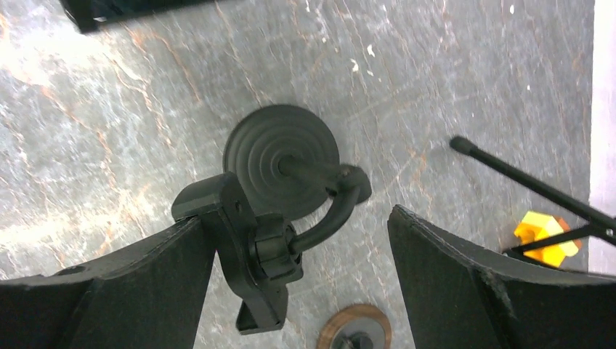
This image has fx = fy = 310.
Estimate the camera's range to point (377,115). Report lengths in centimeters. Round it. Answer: roughly 34cm
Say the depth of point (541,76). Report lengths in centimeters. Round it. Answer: roughly 41cm
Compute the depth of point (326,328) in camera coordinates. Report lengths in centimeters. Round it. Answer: roughly 34cm
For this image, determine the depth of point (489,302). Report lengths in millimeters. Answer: roughly 67mm
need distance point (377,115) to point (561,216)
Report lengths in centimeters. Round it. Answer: roughly 34cm
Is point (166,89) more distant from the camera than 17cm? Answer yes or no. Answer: yes
